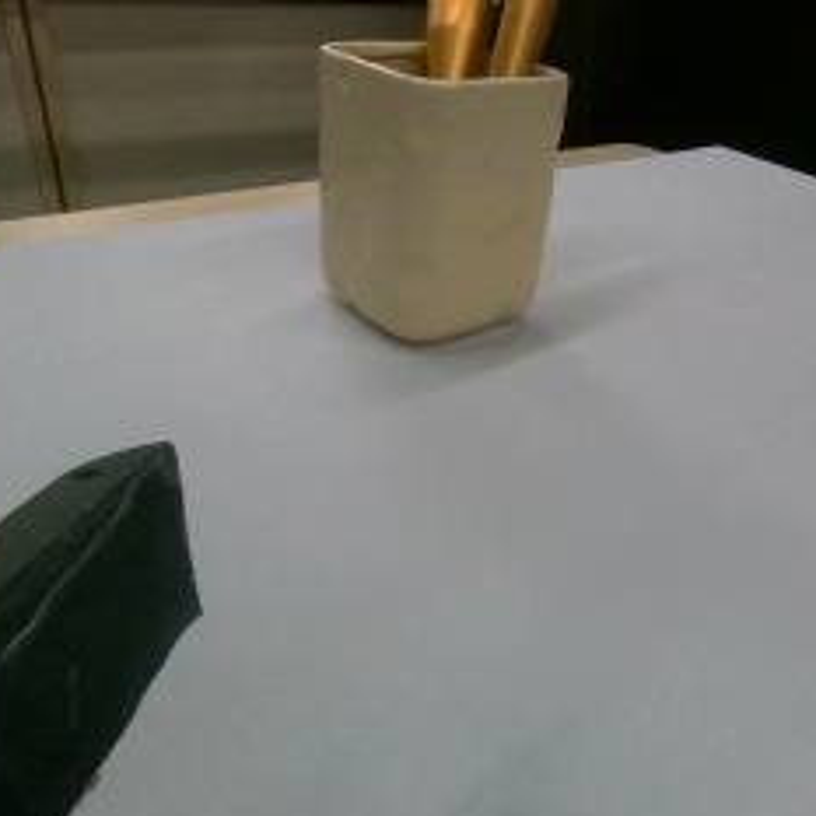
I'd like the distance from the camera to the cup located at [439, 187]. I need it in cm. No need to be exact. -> 29cm.
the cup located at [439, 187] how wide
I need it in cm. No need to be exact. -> 10cm.
